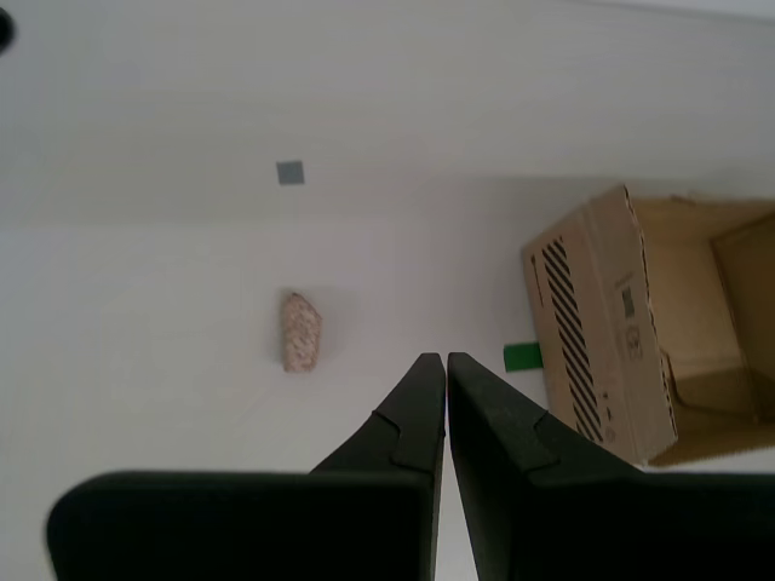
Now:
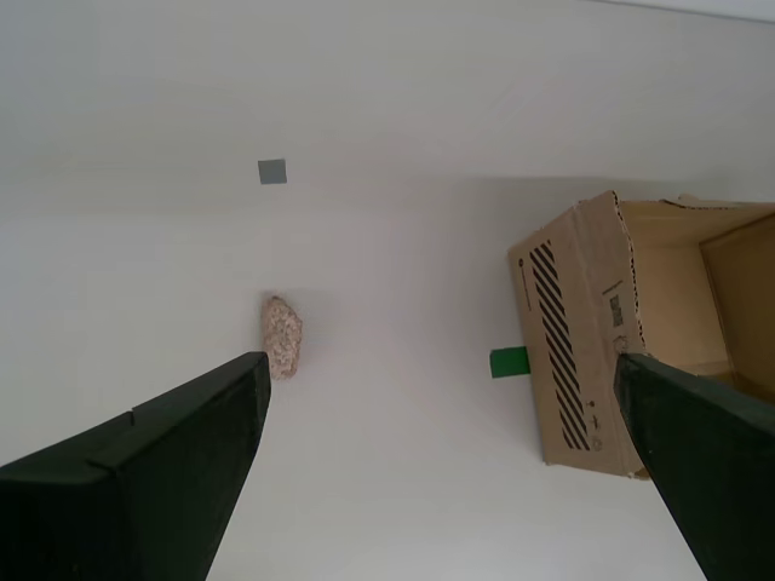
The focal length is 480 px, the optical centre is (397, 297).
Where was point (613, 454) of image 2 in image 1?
[626, 444]
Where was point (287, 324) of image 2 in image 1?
[307, 320]
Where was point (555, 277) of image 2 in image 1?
[567, 273]
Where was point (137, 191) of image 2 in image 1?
[161, 193]
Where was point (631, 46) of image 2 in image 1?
[639, 47]
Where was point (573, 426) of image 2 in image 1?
[587, 419]
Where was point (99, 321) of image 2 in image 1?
[126, 317]
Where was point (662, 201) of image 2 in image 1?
[673, 197]
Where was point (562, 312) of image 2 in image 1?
[575, 307]
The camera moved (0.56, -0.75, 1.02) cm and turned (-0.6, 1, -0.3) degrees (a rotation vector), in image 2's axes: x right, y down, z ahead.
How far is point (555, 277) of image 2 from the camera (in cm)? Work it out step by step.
Match in image 1: (567, 273)
Lens distortion: small
With the camera's turn undone = (567, 273) rotated by (0.6, -1, 0.3) degrees = (558, 269)
Disparity in y = 269 - 277 = -8 px, too small to triangulate
Depth by eye ~ 36.8 cm
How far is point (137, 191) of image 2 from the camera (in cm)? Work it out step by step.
Match in image 1: (161, 193)
Lens distortion: small
With the camera's turn undone = (161, 193) rotated by (0.6, -1, 0.3) degrees = (151, 186)
Disparity in x = 151 - 137 = 14 px
Pixels from centre = 151 - 397 = -246 px
Depth = (focal length * move right - pixels from centre * move ahead) / disparity = (480 * 0.56 - (-246) * 1.02) / 14 = (268.8 - (-250.92)) / 14 = 519.72 / 14 = 37.1 cm
